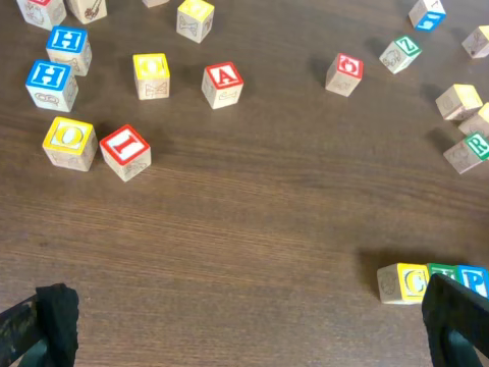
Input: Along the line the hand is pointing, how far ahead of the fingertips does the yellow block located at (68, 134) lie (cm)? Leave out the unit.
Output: 18.3
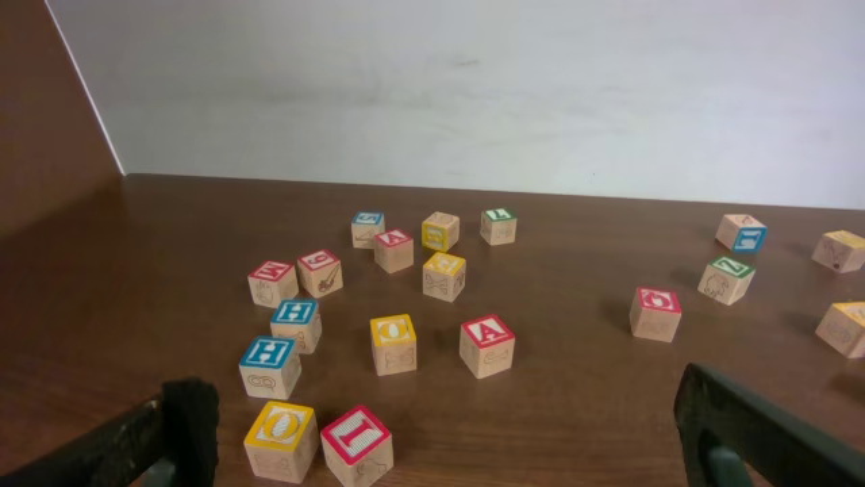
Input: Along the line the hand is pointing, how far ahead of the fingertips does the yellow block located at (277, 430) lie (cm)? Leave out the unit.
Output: 10.5
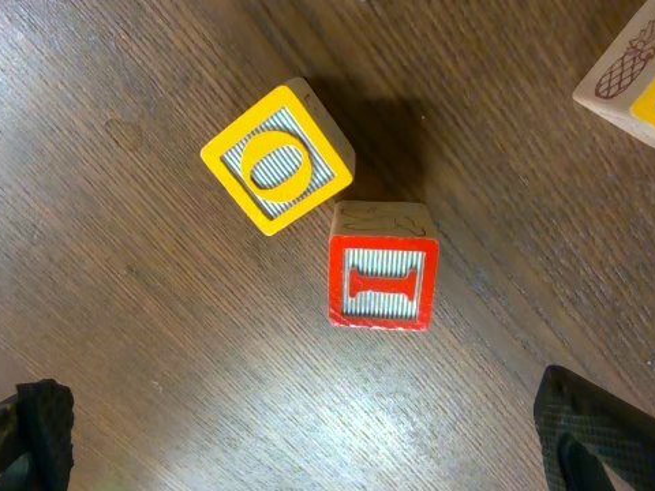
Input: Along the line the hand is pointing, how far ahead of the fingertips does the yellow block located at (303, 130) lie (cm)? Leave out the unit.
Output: 4.3
